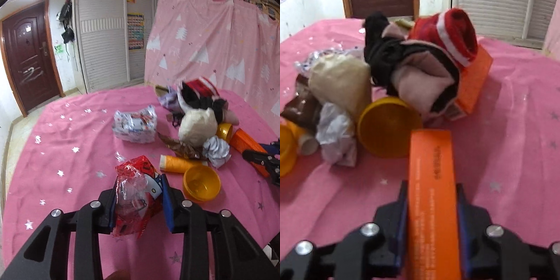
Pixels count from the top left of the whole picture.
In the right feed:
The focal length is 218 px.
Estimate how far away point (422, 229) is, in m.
0.09
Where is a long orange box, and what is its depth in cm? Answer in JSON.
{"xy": [432, 209], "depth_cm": 9.6}
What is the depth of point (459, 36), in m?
0.15
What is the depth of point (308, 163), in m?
0.14
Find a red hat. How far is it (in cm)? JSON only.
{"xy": [456, 36], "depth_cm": 14.8}
